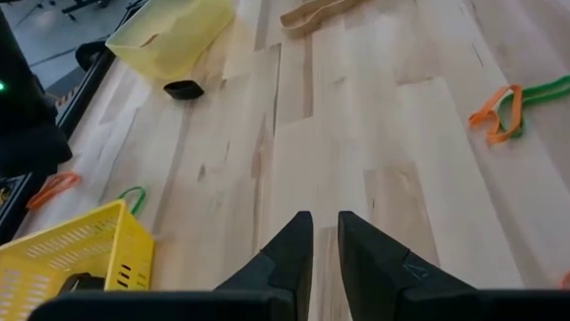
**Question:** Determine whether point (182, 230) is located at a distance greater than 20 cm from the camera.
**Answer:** Yes.

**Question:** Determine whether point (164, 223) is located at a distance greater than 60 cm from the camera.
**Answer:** No.

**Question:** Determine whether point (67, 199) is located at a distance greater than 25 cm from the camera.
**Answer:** Yes.

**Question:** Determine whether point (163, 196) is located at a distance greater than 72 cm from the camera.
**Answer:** No.

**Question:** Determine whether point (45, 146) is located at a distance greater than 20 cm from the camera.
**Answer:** Yes.

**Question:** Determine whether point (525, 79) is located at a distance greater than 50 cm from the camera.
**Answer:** No.

